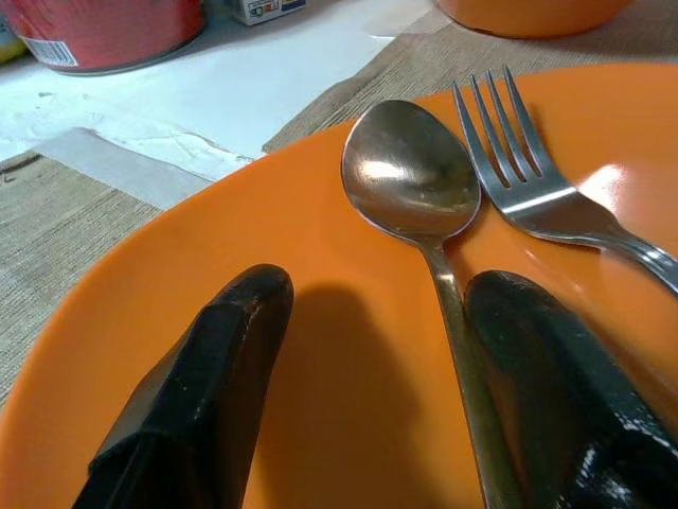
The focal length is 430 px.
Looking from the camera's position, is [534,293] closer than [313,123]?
Yes

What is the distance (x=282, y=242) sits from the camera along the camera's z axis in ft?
0.39

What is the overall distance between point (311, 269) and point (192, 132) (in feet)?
0.35

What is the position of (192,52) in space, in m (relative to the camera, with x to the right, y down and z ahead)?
(-0.085, -0.114, 0.239)

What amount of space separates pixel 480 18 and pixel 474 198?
0.432ft

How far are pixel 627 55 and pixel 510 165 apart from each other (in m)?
0.11

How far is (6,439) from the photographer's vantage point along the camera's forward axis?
8.4 cm

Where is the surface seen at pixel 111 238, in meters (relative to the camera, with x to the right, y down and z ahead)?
(-0.075, -0.006, 0.139)

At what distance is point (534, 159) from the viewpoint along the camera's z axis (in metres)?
0.13

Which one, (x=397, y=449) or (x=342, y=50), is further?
(x=342, y=50)

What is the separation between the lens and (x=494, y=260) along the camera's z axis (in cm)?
11.5

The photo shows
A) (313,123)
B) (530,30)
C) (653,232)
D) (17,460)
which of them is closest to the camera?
(17,460)

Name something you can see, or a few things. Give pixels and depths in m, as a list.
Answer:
- spoon (425, 228): 0.120 m

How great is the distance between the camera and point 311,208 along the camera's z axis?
0.13 meters

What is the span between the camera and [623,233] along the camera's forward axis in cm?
11.1

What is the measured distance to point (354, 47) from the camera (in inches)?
8.79

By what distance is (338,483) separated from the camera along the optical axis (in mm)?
81
